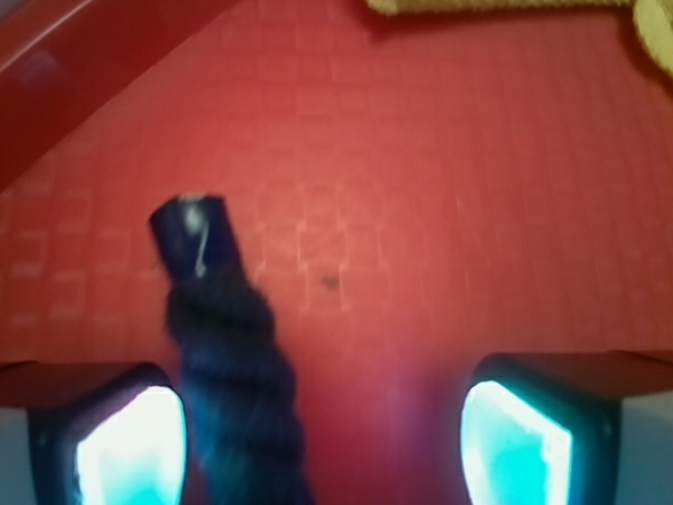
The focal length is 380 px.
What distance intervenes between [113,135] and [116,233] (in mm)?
21

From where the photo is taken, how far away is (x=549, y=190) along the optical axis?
0.089m

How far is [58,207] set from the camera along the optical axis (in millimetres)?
71

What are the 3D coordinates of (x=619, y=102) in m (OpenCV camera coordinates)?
(0.076, -0.040, 0.098)

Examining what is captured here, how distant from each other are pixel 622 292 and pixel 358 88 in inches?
3.07

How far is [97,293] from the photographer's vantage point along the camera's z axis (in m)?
0.070

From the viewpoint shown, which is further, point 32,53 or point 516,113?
point 516,113

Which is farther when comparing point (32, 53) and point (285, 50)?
point (285, 50)

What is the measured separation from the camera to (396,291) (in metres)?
0.079

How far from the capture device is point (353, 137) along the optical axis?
8.5 cm

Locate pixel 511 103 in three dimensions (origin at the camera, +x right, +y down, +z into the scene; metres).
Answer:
(0.042, -0.036, 0.092)

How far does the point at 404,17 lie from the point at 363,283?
2.62 inches

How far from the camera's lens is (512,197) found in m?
0.087

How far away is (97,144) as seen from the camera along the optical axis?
7.5 centimetres

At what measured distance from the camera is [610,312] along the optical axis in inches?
3.43

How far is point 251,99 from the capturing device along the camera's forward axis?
8.2 cm

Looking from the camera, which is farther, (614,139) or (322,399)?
(614,139)

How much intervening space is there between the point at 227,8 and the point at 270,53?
16 millimetres

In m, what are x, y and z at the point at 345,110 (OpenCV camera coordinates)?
(0.002, -0.032, 0.085)

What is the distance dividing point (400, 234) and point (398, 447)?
0.043m
